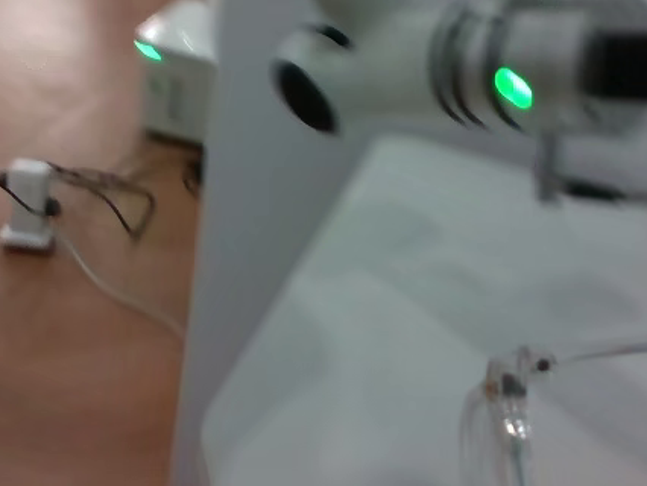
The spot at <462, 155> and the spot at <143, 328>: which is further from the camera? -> spot at <143, 328>
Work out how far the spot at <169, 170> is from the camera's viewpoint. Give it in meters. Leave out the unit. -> 2.181
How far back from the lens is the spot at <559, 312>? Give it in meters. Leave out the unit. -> 0.573
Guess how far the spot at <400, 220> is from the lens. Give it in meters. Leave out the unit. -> 0.629
